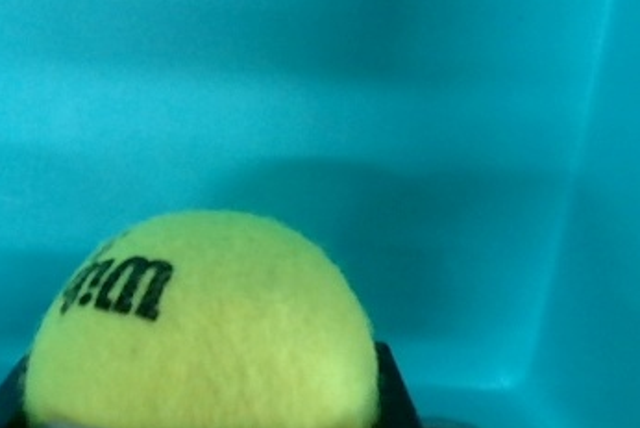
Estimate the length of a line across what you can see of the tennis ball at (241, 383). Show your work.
True span ~ 5.9 cm
Endpoints: (24, 383), (376, 383)
Apparent span = 376 - 24 = 352 px
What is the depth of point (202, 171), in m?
0.199
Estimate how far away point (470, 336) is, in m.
0.218
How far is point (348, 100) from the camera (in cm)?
19.5
